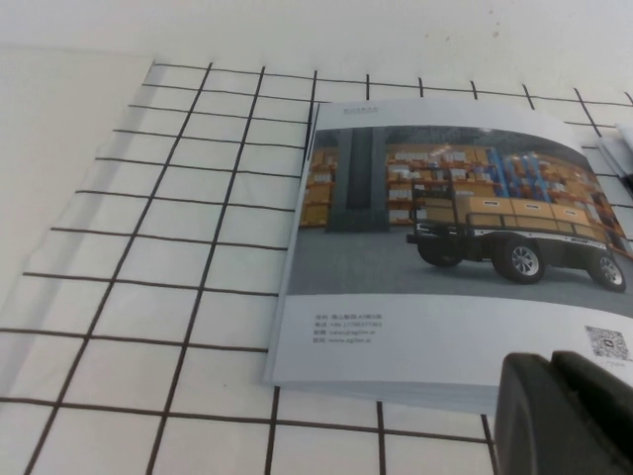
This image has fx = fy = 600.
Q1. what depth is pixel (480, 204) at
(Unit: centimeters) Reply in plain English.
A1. Looking through the camera, pixel (480, 204) is about 36.0 centimeters away.

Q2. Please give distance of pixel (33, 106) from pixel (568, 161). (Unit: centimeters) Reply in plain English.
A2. A string stretched from pixel (33, 106) to pixel (568, 161) would measure 40.0 centimeters.

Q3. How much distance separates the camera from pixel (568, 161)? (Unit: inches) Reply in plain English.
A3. Measured from the camera, pixel (568, 161) is 16.1 inches away.

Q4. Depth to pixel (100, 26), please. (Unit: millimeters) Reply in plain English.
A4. The camera is separated from pixel (100, 26) by 531 millimeters.

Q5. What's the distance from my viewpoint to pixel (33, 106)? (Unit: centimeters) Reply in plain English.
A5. Pixel (33, 106) lies at roughly 47.0 centimeters from the camera.

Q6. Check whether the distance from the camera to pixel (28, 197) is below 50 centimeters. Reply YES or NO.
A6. YES

